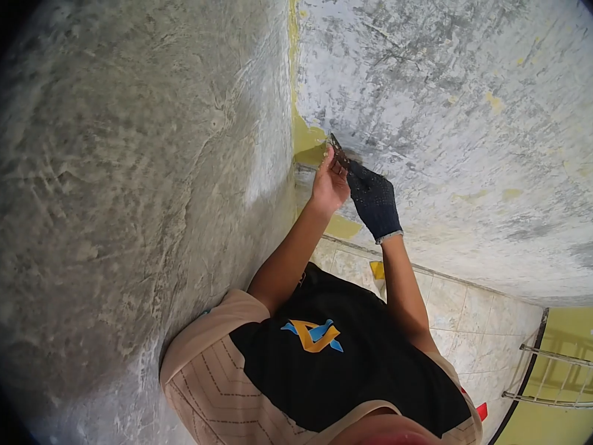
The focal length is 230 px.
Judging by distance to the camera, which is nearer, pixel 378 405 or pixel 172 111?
pixel 172 111

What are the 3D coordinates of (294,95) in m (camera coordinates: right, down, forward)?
(-0.007, -0.226, 0.360)

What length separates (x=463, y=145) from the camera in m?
0.301

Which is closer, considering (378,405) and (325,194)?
(378,405)

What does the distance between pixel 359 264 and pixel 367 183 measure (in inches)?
45.85

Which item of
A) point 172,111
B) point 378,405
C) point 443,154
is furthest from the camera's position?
point 443,154

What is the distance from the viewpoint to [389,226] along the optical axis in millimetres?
369

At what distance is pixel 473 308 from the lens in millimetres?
1355

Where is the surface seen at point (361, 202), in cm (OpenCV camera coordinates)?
(11.4, -3.5, 38.8)

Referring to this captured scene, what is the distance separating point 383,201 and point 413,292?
0.192 metres

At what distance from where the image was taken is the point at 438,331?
1.336m

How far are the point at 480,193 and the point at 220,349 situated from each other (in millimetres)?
569

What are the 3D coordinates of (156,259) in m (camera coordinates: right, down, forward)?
(-0.104, 0.027, 0.145)

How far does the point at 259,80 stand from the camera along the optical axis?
21.3 centimetres

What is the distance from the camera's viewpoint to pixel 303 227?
1.566 feet

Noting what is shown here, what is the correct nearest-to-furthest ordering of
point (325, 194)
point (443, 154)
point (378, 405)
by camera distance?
point (378, 405)
point (443, 154)
point (325, 194)

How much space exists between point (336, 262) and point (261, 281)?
1076 millimetres

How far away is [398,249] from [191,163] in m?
0.353

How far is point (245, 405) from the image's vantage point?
14.2cm

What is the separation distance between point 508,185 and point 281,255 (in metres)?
0.521

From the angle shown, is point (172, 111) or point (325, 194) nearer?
point (172, 111)

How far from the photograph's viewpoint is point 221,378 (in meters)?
0.156

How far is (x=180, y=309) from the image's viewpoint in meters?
0.199
